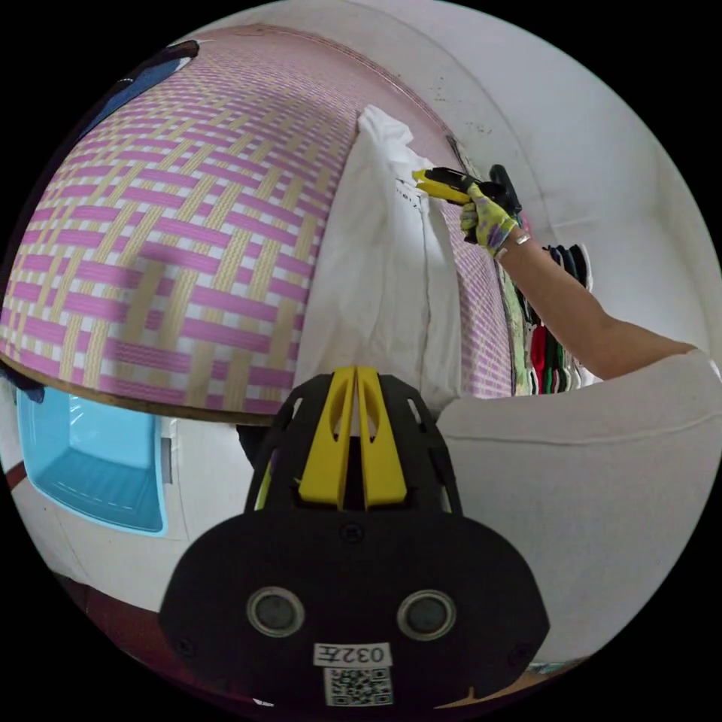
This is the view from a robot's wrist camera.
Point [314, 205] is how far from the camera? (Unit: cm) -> 23.0 centimeters
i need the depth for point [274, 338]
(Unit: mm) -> 202 millimeters
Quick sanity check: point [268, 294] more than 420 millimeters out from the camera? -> No
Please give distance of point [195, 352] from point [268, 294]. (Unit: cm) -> 9.1 centimeters
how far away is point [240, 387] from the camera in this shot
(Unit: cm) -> 17.9 centimeters
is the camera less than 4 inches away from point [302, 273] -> No
